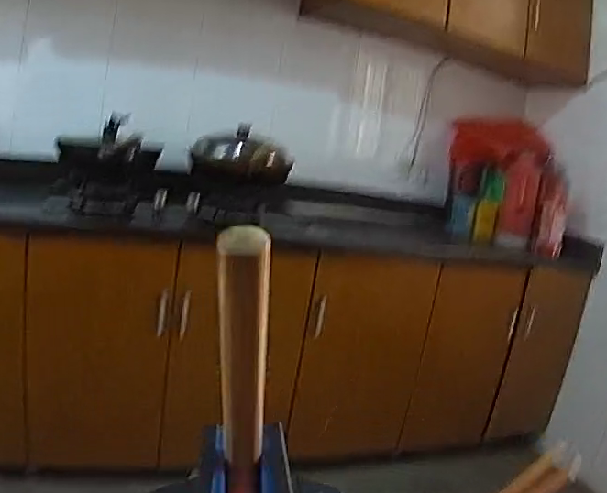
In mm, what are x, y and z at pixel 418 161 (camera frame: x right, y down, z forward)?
(459, -340, 2202)

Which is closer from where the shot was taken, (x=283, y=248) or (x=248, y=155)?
(x=283, y=248)

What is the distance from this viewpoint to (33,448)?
1.315 meters

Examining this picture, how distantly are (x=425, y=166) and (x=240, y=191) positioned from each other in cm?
90.6

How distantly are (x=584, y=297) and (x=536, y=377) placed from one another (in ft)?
1.168

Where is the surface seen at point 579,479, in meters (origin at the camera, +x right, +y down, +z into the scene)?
(1.092, 0.857, 1.853)

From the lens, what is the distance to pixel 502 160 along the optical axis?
2.042 m

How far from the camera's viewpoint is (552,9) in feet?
6.166

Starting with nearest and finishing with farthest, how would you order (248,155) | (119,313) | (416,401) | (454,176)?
(119,313), (248,155), (416,401), (454,176)

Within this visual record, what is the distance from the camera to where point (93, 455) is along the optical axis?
4.555 feet

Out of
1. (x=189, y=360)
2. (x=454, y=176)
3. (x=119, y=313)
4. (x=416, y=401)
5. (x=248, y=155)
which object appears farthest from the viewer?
(x=454, y=176)

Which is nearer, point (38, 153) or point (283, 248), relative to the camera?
point (283, 248)

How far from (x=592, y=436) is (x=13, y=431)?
6.434 feet

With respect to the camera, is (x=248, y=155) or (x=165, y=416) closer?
(x=165, y=416)

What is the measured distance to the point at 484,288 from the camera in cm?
173.7

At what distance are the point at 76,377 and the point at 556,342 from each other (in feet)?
5.392

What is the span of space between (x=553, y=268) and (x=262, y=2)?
1360 mm

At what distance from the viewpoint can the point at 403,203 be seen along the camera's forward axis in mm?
2204

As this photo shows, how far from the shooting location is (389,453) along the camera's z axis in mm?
1788

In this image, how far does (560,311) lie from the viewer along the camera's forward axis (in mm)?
1908

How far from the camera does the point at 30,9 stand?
1.566m

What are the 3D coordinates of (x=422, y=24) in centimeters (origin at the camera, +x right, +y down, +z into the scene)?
(39.9, -73.2, 172.9)

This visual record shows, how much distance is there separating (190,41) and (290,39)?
0.355 m
